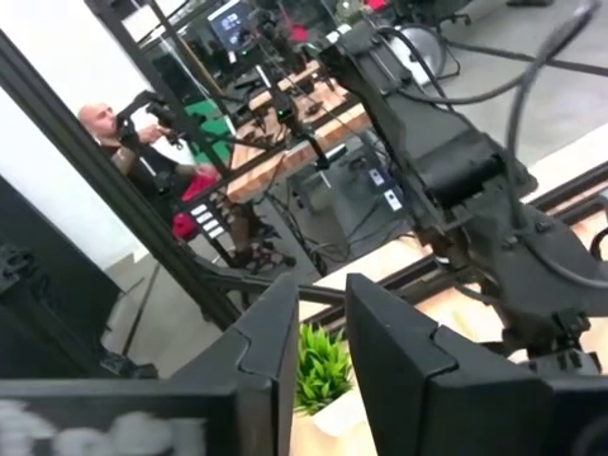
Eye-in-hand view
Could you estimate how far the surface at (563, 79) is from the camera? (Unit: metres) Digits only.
2.60
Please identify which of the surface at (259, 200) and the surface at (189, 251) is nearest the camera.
surface at (189, 251)
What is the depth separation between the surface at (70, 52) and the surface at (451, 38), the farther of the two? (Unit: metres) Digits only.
0.98
